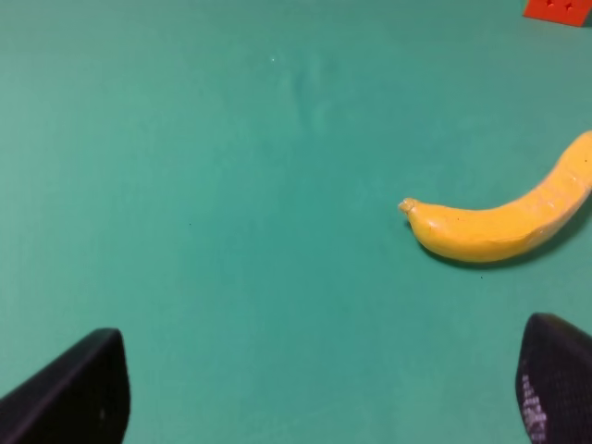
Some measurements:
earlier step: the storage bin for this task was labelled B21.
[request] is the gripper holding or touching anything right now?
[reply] no, the gripper is open and isn't holding or touching anything.
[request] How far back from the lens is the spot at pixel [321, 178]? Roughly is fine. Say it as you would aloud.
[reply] forty-three centimetres
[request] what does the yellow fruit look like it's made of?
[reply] smooth plastic, like a toy
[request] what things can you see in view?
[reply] there's a yellow banana, part of a red blocky object, a green surface and two dark gripper fingers.
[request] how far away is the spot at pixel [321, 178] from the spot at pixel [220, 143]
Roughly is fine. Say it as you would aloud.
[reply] nine centimetres
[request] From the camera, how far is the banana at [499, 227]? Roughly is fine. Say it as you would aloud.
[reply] thirty-eight centimetres
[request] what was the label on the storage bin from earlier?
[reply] B21
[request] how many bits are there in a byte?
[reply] eight bits
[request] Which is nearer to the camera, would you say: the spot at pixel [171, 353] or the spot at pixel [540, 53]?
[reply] the spot at pixel [171, 353]
